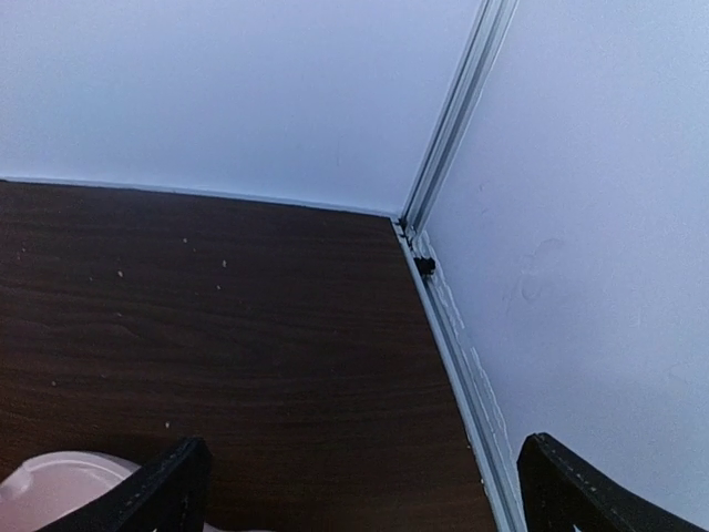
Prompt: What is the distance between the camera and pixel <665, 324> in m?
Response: 0.198

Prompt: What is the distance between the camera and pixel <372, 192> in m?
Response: 0.549

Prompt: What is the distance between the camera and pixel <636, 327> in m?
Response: 0.221

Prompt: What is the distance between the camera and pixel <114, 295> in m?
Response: 0.308

